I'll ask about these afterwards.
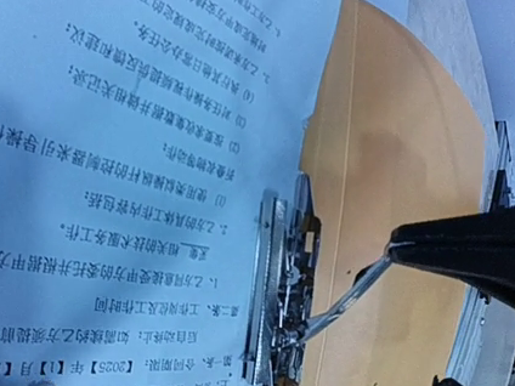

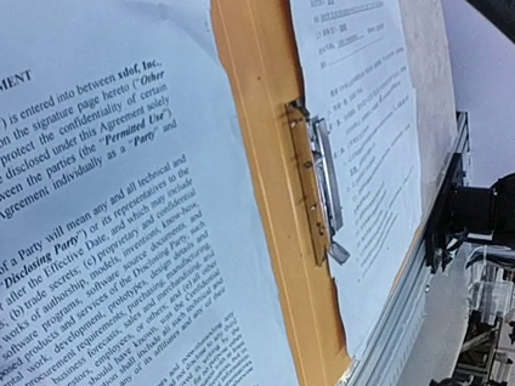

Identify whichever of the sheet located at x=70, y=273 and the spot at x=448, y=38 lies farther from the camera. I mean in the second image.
The spot at x=448, y=38.
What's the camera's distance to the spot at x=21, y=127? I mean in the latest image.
4.0 inches.
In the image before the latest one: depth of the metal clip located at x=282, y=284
5.9 inches.
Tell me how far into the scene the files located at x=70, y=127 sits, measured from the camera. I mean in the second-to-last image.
3.7 inches.
